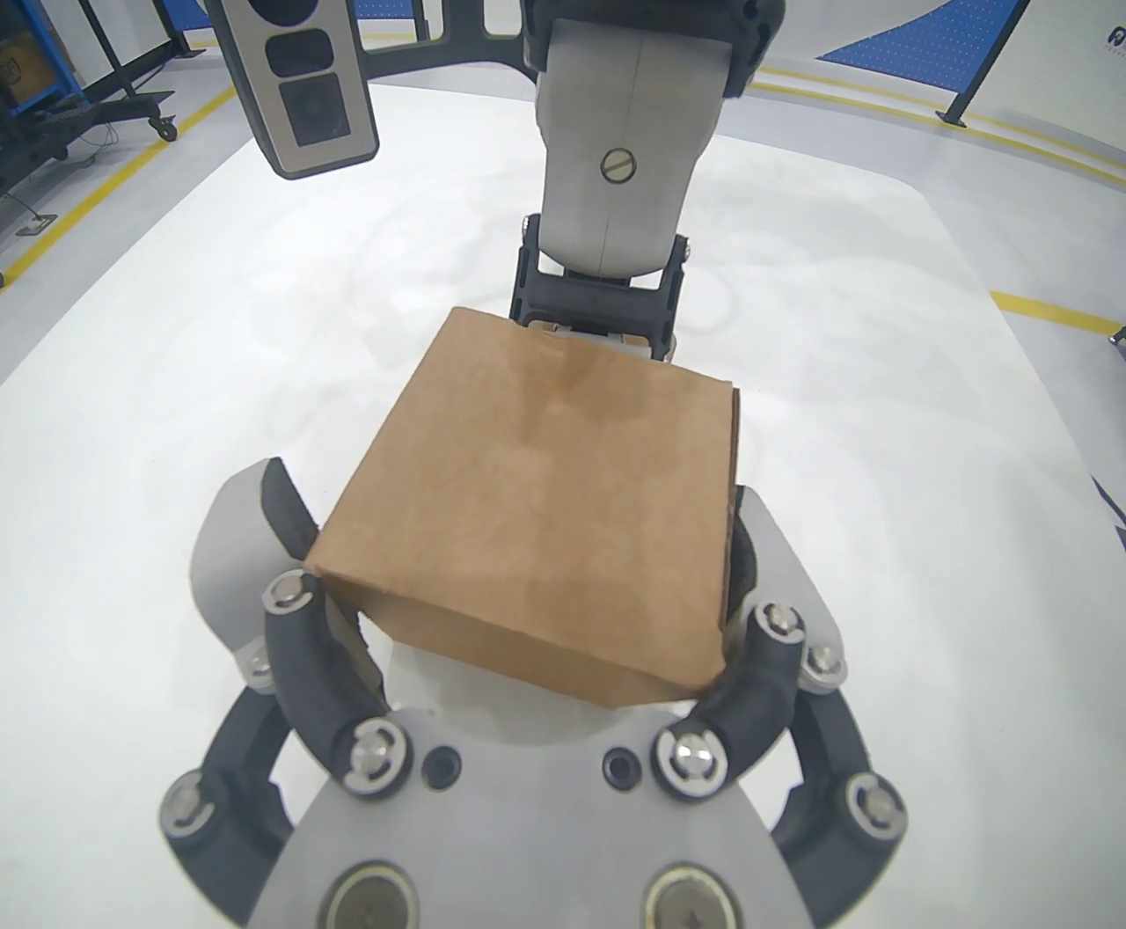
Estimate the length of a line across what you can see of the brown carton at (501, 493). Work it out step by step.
Physical span ≈ 8.1 cm
Opposite edges: (367, 452), (726, 562)
Apparent span = √((726 − 367)² + (562 − 452)²) = 375 px
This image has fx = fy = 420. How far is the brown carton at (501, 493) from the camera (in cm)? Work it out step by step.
Depth = focal length × physical span ÷ apparent span = 420 × 8.1 ÷ 375 = 9.1 cm
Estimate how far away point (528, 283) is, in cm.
12.3
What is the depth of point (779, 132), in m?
1.79
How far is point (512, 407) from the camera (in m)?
0.10
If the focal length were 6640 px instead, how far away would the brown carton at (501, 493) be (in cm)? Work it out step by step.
Depth = focal length × physical span ÷ apparent span = 6640 × 8.1 ÷ 375 = 143.4 cm
